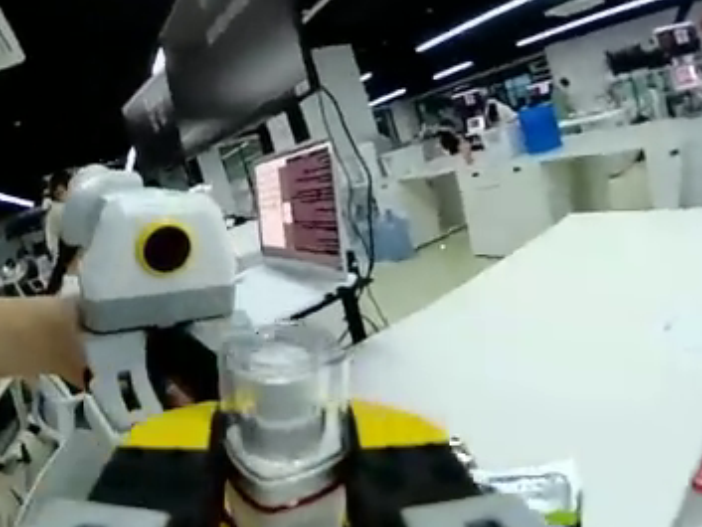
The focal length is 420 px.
- depth of the spot at pixel 416,440: 94 mm
- depth of the spot at pixel 339,239: 690 mm
- depth of the spot at pixel 466,255: 3462 mm
- depth of the spot at pixel 136,257: 165 mm
